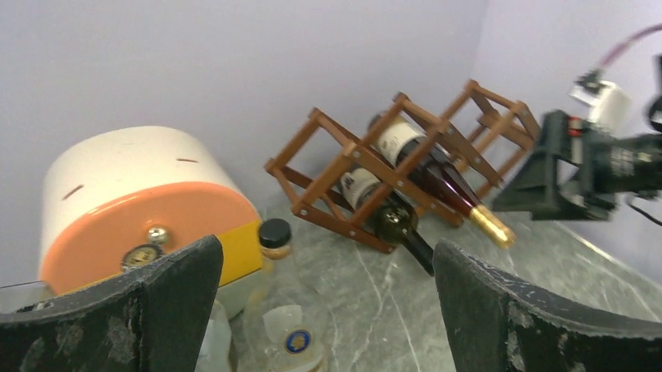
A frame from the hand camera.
A tool is carried from the bottle @ x=392, y=222 straight over to the black cap @ x=275, y=229. Does it head right or left in the picture? left
Pick the item nearer the photo's left edge: the black cap @ x=275, y=229 or the bottle @ x=392, y=222? the black cap
Moving at the same steady speed straight from the camera, which could the gripper reach last, the bottle @ x=392, y=222 or the black cap @ x=275, y=229? the bottle
In a depth visualization where nearer surfaces are drawn brighter, which would appear darker, the black cap @ x=275, y=229 or the bottle @ x=392, y=222? the bottle
